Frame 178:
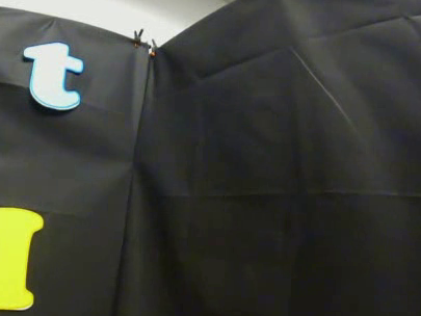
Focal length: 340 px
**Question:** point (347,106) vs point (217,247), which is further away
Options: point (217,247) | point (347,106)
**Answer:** point (217,247)

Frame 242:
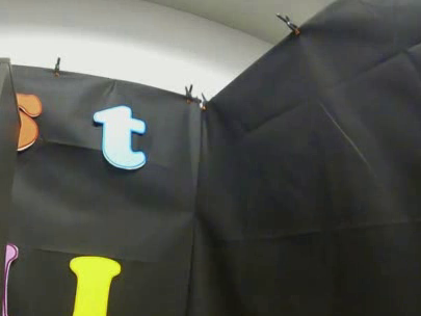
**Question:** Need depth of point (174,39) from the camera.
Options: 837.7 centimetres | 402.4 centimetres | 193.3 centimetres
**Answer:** 193.3 centimetres

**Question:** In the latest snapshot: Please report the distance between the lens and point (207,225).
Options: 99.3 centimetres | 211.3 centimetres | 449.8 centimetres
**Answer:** 99.3 centimetres

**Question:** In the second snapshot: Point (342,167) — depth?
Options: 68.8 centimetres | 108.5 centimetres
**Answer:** 68.8 centimetres

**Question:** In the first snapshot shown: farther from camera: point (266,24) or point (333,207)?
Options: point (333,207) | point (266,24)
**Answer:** point (266,24)

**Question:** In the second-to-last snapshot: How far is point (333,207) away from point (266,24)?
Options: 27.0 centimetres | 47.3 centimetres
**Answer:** 47.3 centimetres

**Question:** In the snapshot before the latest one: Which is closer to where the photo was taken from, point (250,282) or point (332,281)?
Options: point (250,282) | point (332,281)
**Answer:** point (332,281)

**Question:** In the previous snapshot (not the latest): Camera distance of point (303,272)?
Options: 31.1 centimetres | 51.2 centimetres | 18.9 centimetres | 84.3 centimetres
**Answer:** 51.2 centimetres

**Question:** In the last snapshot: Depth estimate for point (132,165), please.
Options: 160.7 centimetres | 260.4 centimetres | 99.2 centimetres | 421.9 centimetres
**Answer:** 99.2 centimetres

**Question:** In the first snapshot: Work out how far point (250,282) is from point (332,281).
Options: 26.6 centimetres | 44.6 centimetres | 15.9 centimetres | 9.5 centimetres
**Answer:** 15.9 centimetres

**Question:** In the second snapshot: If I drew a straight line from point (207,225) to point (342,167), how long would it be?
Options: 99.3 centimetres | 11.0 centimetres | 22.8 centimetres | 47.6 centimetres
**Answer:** 47.6 centimetres

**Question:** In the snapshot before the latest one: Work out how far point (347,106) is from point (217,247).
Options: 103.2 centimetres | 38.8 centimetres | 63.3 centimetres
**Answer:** 38.8 centimetres

